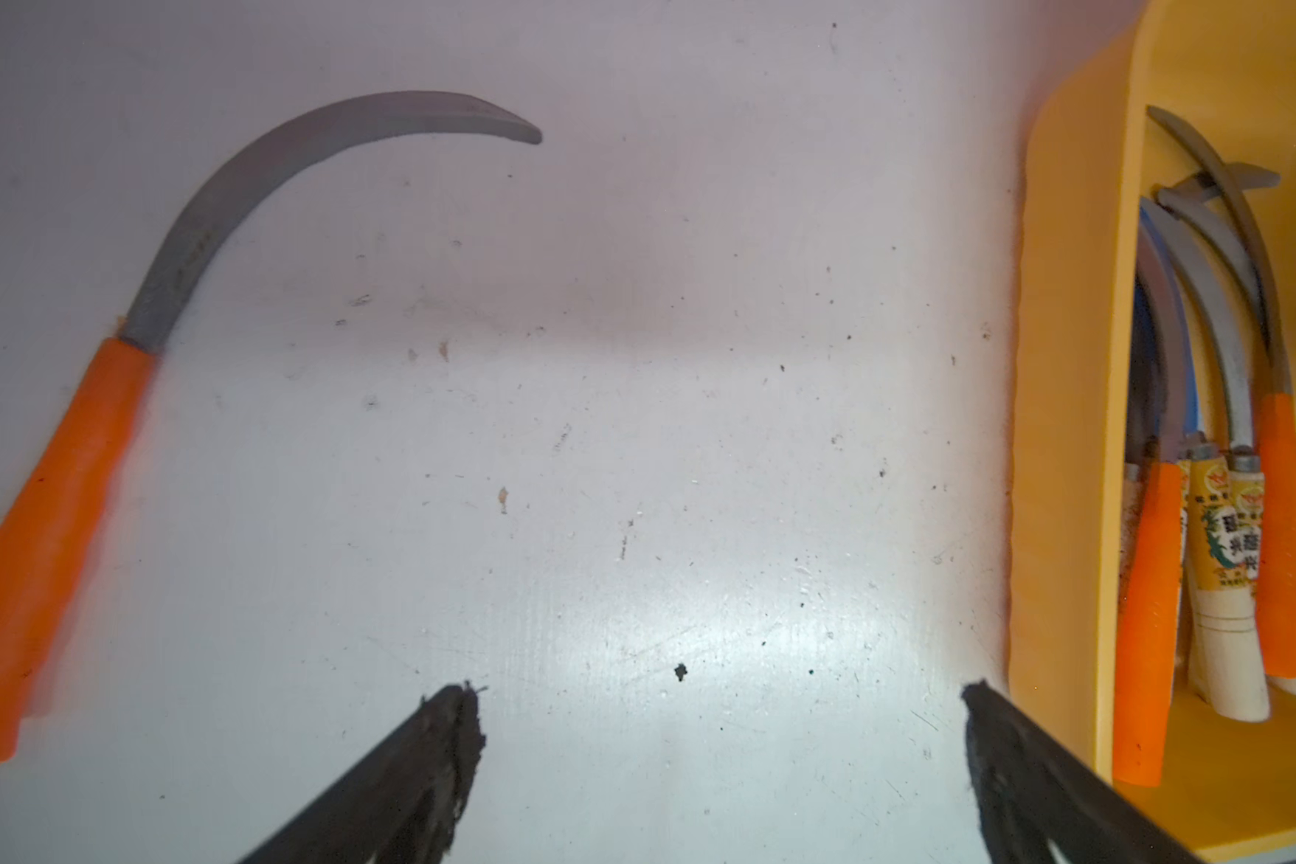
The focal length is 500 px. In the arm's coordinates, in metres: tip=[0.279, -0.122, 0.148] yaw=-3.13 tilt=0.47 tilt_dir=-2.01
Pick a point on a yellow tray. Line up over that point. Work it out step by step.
Yellow tray: at (1291, 78)
Spot straight below the gripper: (644, 539)
Gap right in the image ~ 0.324 m
Gap up in the image ~ 0.211 m
Image right, in the arm's axes = (cos(yaw), sin(yaw)) = (cos(-3.13), sin(-3.13)) = (-1.000, -0.012)
Image up, in the arm's axes = (-sin(yaw), cos(yaw)) = (0.012, -1.000)
Move = gap right * image right + gap up * image up = 0.324 * (-1.000, -0.012) + 0.211 * (0.012, -1.000) = (-0.321, -0.215) m
Target = tip + move = (0.279, -0.122) + (-0.321, -0.215) = (-0.042, -0.337) m
Length of the move = sqrt((-0.321)**2 + (-0.215)**2) = 0.386 m
Lined up before moving (within 0.02 m)? 0.386 >= 0.02, so no
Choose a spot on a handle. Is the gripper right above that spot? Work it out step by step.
Handle: at (1148, 622)
Spot straight below the gripper: (644, 539)
Gap right in the image ~ 0.237 m
Gap up in the image ~ -0.041 m
Image right, in the arm's axes = (cos(yaw), sin(yaw)) = (cos(-3.13), sin(-3.13)) = (-1.000, -0.012)
Image up, in the arm's axes = (-sin(yaw), cos(yaw)) = (0.012, -1.000)
Move = gap right * image right + gap up * image up = 0.237 * (-1.000, -0.012) + (-0.041) * (0.012, -1.000) = (-0.237, 0.038) m
Target = tip + move = (0.279, -0.122) + (-0.237, 0.038) = (0.042, -0.084) m
Length of the move = sqrt((-0.237)**2 + 0.038**2) = 0.240 m
Lined up (within 0.02 m)? 0.240 >= 0.02, so no
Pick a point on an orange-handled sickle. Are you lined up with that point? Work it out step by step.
Orange-handled sickle: at (380, 115)
Spot straight below the gripper: (644, 539)
Gap right in the image ~ -0.102 m
Gap up in the image ~ 0.165 m
Image right, in the arm's axes = (cos(yaw), sin(yaw)) = (cos(-3.13), sin(-3.13)) = (-1.000, -0.012)
Image up, in the arm's axes = (-sin(yaw), cos(yaw)) = (0.012, -1.000)
Move = gap right * image right + gap up * image up = -0.102 * (-1.000, -0.012) + 0.165 * (0.012, -1.000) = (0.104, -0.164) m
Target = tip + move = (0.279, -0.122) + (0.104, -0.164) = (0.383, -0.286) m
Length of the move = sqrt(0.104**2 + (-0.164)**2) = 0.194 m
Lined up (within 0.02 m)? 0.194 >= 0.02, so no
